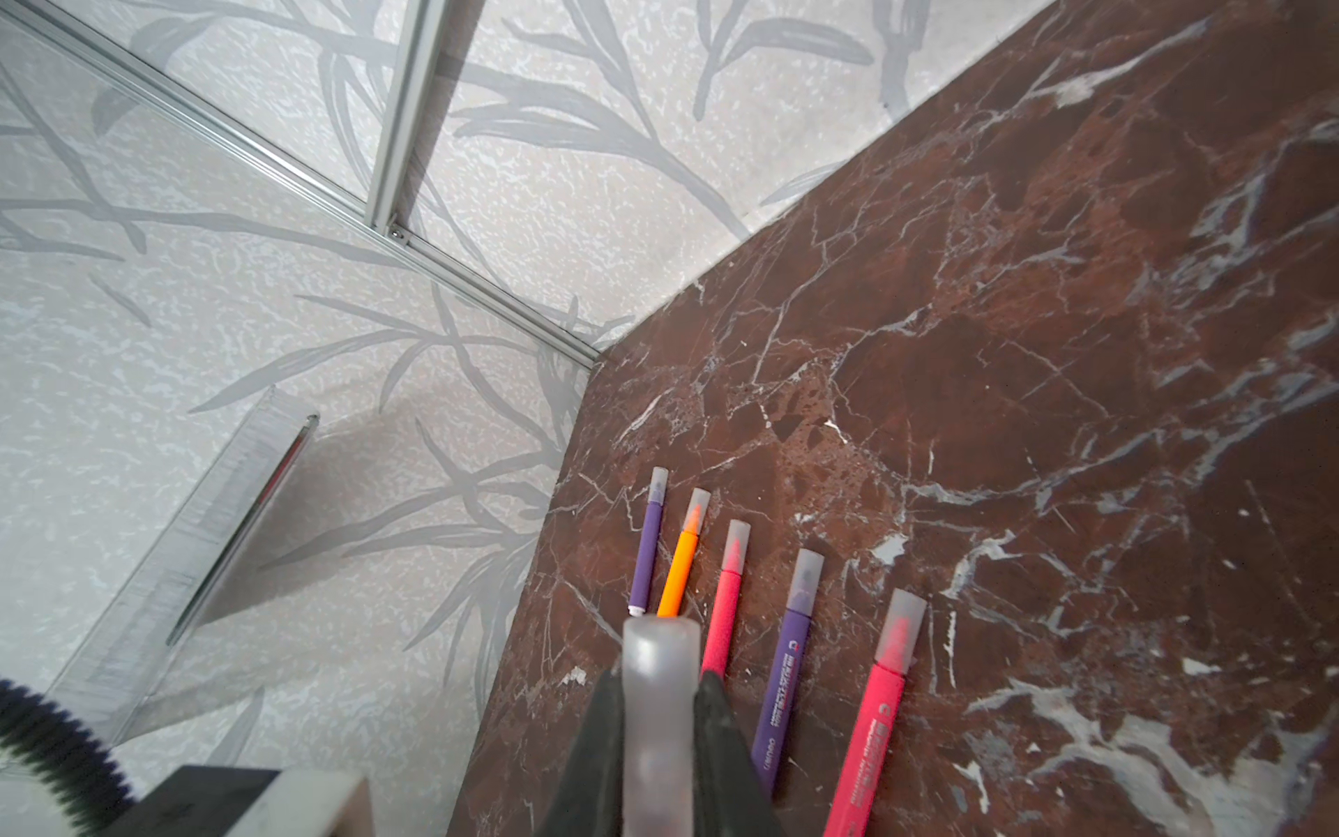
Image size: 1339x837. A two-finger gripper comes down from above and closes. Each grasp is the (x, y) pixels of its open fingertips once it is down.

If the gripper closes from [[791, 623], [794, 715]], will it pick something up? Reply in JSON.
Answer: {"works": false, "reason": "too_narrow"}

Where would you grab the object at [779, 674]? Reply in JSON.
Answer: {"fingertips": [[771, 625], [826, 681]]}

